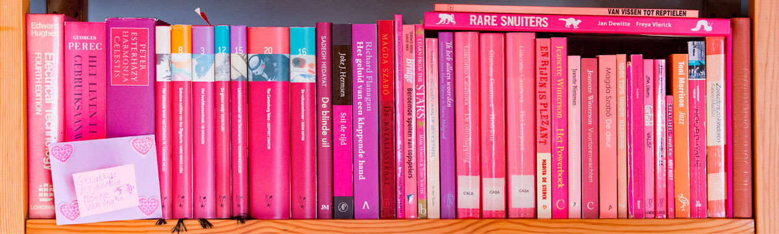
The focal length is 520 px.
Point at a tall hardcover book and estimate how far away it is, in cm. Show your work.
Pixel: (398, 116)
Endpoints: (398, 15), (400, 218)
Apparent span = √((400 − 398)² + (218 − 15)²) = 203 px
Physical span ≈ 21.7 cm
Depth = focal length × physical span ÷ apparent span = 520 × 21.7 ÷ 203 = 55.6 cm
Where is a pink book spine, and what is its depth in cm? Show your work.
Pixel: (579, 23)
Endpoints: (424, 21), (728, 28)
Apparent span = √((728 − 424)² + (28 − 21)²) = 304 px
Physical span ≈ 33.1 cm
Depth = focal length × physical span ÷ apparent span = 520 × 33.1 ÷ 304 = 56.6 cm
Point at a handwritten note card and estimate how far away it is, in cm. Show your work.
Pixel: (106, 190)
Endpoints: (75, 195), (136, 184)
Apparent span = √((136 − 75)² + (195 − 184)²) = 62 px
Physical span ≈ 6.3 cm
Depth = focal length × physical span ÷ apparent span = 520 × 6.3 ÷ 62 = 52.8 cm
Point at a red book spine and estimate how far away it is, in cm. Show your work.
Pixel: (44, 106)
Endpoints: (39, 217), (47, 15)
Apparent span = √((47 − 39)² + (217 − 15)²) = 202 px
Physical span ≈ 20.9 cm
Depth = focal length × physical span ÷ apparent span = 520 × 20.9 ÷ 202 = 53.8 cm
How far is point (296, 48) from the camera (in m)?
0.555
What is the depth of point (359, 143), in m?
0.553
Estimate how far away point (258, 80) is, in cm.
55.0
